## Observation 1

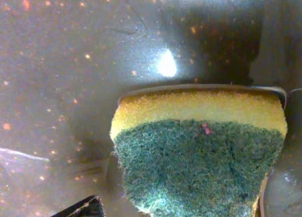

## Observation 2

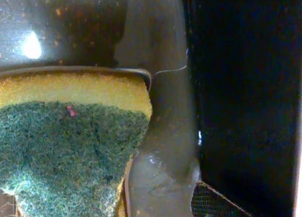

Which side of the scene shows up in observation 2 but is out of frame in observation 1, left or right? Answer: right
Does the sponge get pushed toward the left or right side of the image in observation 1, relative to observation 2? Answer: right
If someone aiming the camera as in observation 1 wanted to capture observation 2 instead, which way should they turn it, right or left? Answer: right
